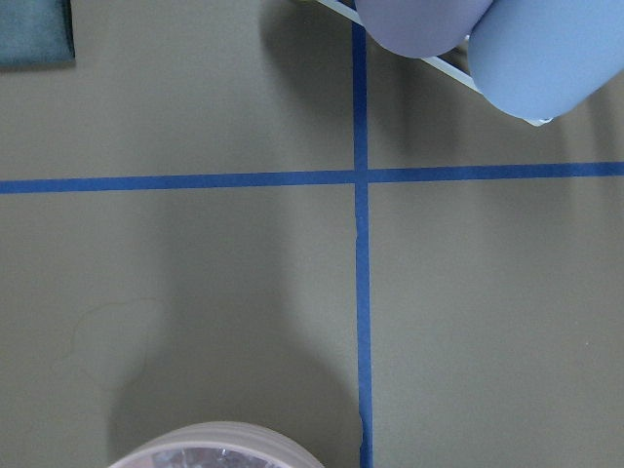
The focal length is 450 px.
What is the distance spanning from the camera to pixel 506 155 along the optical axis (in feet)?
1.08

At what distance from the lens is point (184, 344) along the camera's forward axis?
1.151 feet

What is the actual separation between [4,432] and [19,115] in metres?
0.26

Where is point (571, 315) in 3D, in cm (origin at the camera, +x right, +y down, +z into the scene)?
(19.0, 6.1, 33.1)

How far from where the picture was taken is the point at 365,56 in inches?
13.02

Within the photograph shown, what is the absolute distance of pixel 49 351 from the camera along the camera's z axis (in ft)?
1.18

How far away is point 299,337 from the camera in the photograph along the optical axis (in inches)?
13.58

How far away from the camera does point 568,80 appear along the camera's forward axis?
22.2 centimetres

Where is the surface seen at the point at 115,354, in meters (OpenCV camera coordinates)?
(-0.156, 0.096, 0.355)

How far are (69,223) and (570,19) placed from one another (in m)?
0.35

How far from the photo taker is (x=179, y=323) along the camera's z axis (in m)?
0.35

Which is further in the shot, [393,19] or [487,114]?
[487,114]

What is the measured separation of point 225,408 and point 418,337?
0.521 feet

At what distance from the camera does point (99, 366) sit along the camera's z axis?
14.03 inches

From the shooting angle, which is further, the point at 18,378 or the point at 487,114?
the point at 18,378

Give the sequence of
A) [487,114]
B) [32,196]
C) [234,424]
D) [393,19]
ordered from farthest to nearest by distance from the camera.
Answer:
[32,196] > [487,114] > [234,424] > [393,19]

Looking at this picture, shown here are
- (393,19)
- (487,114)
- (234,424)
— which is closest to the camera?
(393,19)

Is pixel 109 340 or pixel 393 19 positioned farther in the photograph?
pixel 109 340

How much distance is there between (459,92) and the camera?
0.33 m

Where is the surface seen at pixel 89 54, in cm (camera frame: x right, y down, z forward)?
(-17.1, -13.7, 34.4)

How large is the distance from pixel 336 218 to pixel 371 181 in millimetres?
38

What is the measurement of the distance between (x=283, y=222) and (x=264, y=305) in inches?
2.57

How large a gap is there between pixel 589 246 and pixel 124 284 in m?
0.35
